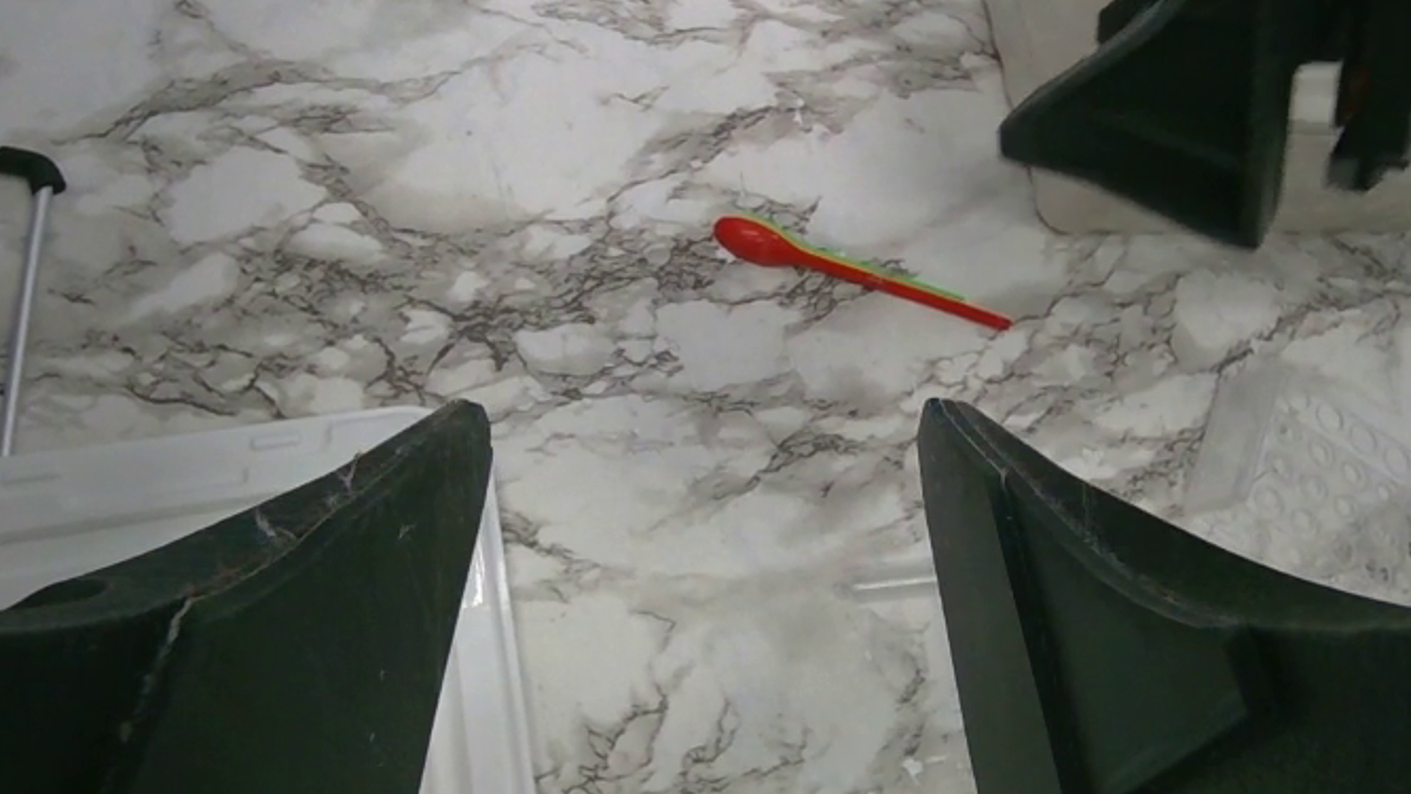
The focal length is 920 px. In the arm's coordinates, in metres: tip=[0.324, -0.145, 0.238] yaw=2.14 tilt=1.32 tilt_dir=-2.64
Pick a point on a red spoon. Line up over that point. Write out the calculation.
Red spoon: at (754, 240)
Going straight down, the gripper lands at: (590, 599)
Error right in the picture ≈ 0.061 m
Error up in the picture ≈ 0.155 m
Picture right, in the arm's axes = (cos(yaw), sin(yaw)) = (cos(2.14), sin(2.14)) = (-0.539, 0.842)
Picture up, in the arm's axes = (-sin(yaw), cos(yaw)) = (-0.842, -0.539)
Move = error right * picture right + error up * picture up = 0.061 * (-0.539, 0.842) + 0.155 * (-0.842, -0.539) = (-0.163, -0.032) m
New position = tip + move = (0.324, -0.145) + (-0.163, -0.032) = (0.161, -0.177) m
Distance to move = sqrt((-0.163)^2 + (-0.032)^2) = 0.166 m
Lined up before the move (within 0.02 m)? 0.166 >= 0.02, so no
